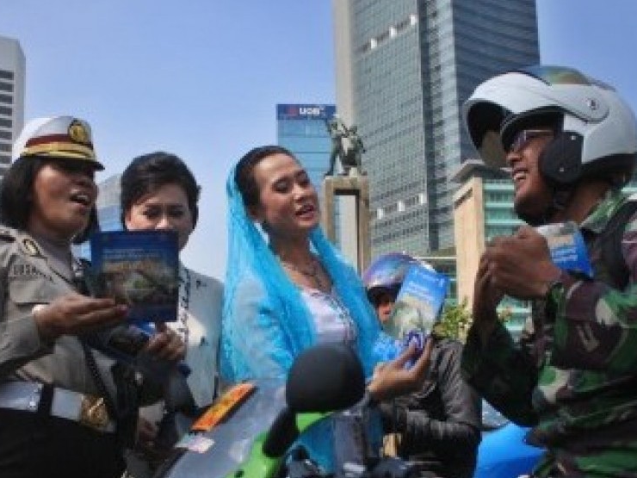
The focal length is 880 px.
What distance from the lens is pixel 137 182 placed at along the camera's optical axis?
3.63 m

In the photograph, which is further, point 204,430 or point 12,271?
point 12,271

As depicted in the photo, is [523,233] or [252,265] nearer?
[523,233]

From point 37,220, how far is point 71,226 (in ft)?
0.42

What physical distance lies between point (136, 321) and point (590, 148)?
53.9 inches

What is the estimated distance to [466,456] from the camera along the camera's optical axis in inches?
174

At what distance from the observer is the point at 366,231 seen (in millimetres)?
14921

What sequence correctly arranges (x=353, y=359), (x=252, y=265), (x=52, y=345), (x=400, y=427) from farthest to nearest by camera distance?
(x=400, y=427), (x=252, y=265), (x=52, y=345), (x=353, y=359)

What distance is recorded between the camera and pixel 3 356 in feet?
8.05

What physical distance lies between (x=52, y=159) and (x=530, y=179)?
1.59 metres

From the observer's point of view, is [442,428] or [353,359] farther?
[442,428]

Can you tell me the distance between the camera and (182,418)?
245 cm

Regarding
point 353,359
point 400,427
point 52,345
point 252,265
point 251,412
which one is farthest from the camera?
point 400,427

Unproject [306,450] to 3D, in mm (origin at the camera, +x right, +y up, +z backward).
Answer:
(-26, -471, -1959)

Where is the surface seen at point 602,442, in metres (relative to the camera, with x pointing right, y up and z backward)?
(0.66, -0.47, -2.05)

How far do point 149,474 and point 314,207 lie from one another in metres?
1.16

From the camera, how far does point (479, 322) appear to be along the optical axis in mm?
2543

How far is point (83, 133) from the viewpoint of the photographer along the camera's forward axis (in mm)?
3077

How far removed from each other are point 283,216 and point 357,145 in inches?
584

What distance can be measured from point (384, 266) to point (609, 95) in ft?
7.63

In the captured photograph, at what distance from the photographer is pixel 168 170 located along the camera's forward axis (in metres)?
3.66

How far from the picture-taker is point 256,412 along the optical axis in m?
2.07

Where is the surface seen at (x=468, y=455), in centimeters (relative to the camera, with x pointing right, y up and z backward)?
(75, -108, -441)
